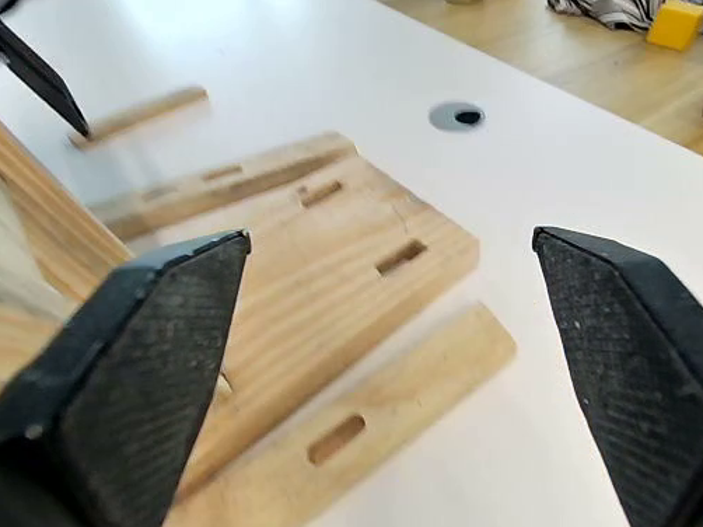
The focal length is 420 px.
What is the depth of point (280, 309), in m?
0.245
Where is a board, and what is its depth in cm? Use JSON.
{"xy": [262, 499], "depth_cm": 19.2}
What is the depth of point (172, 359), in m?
0.070
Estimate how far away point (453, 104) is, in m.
0.454
